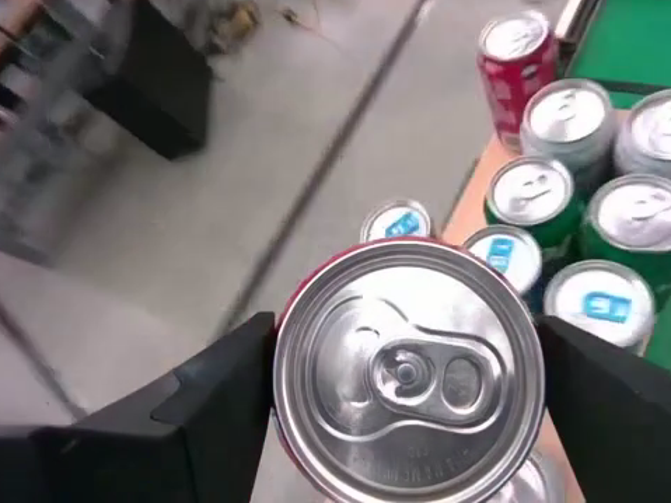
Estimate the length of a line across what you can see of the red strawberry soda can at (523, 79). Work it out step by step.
Actual span ≈ 5.6 cm
Edge pixels: (486, 89), (555, 71)
Span in the image = √((555 - 486)² + (89 - 71)²) = 71 px
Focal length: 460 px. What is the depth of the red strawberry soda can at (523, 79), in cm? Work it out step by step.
Depth = focal length × actual span / span in the image = 460 × 5.6 / 71 = 36.3 cm
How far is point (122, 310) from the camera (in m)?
2.095
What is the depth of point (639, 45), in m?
0.621
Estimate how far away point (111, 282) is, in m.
2.218
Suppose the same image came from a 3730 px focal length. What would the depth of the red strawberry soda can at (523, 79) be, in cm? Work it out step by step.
Depth = focal length × actual span / span in the image = 3730 × 5.6 / 71 = 294.2 cm
